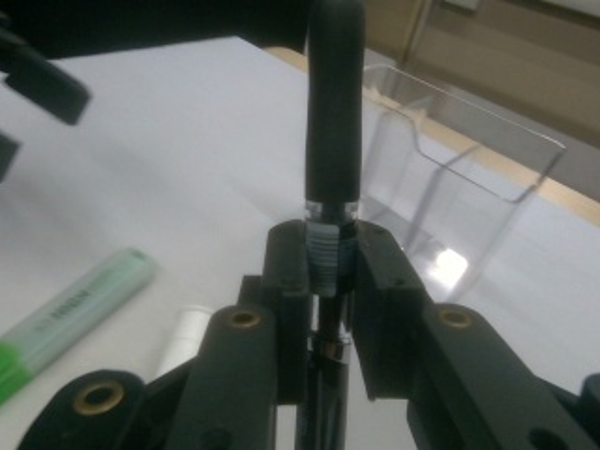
Judging by depth only, is the black pen @ (336, 120) nearer to the viewer than pixel (529, 242)?
A) No B) Yes
Answer:
B) Yes
I need the actual distance from the black pen @ (336, 120) to pixel (62, 216), not the on-screen one.
A) 16cm B) 24cm C) 10cm D) 37cm
Answer:
B) 24cm
Find the depth of pixel (21, 276).
A) 49cm B) 22cm C) 33cm
Answer:
B) 22cm
What is the depth value of pixel (529, 98)?
A) 81cm B) 282cm C) 152cm
Answer:
C) 152cm
